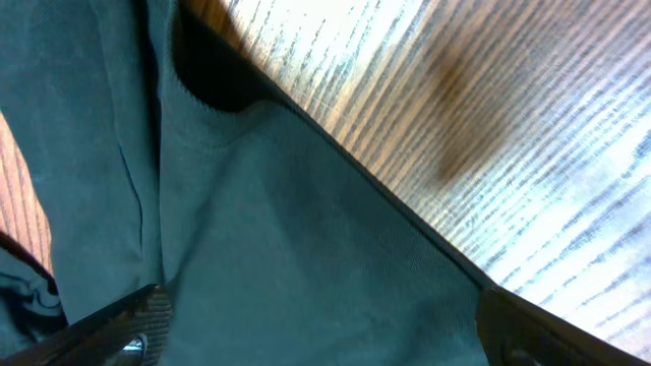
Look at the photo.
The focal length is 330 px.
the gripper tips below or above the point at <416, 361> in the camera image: above
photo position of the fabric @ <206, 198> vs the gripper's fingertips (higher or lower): higher
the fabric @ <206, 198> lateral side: left
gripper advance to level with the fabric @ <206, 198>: 6.6 centimeters
